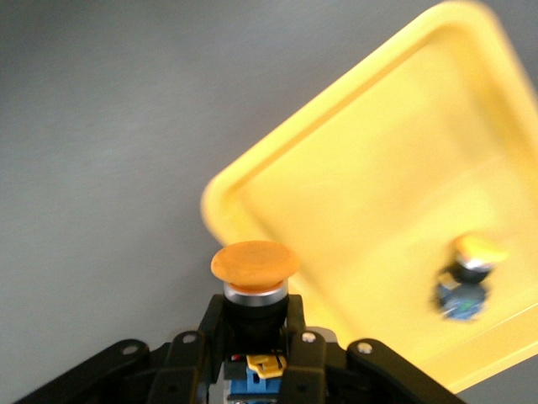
1. the orange-yellow-capped button at (255, 267) how wide
Use mm.
40 millimetres
2. Estimate depth: the yellow tray. Use mm.
288 millimetres
3. What's the depth to the orange-yellow-capped button at (255, 267), in mm?
142 millimetres
4. How long would a straight line from the yellow tray at (412, 156) to the orange-yellow-capped button at (255, 267) be, in mm?
208 millimetres
